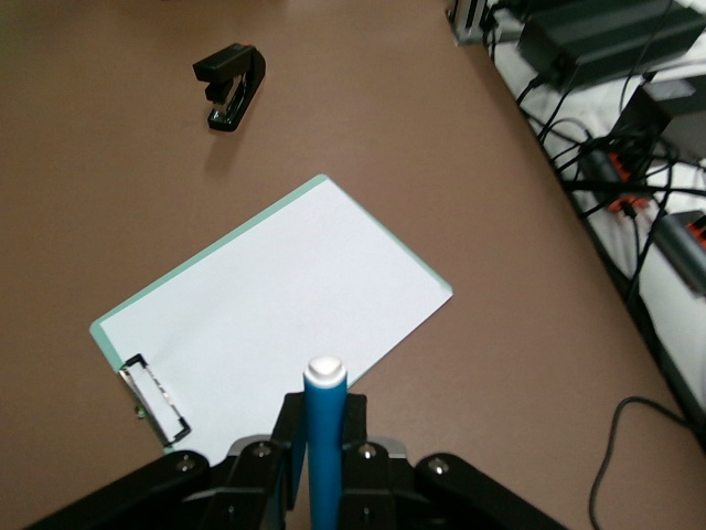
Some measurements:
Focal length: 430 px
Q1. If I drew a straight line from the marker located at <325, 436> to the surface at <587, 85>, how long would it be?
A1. 669mm

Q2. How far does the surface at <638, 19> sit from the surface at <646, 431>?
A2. 577mm

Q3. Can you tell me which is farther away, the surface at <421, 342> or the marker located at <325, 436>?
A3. the surface at <421, 342>

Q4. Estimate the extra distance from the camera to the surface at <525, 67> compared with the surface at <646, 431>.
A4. 265mm

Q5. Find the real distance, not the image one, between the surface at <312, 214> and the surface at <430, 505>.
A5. 419mm

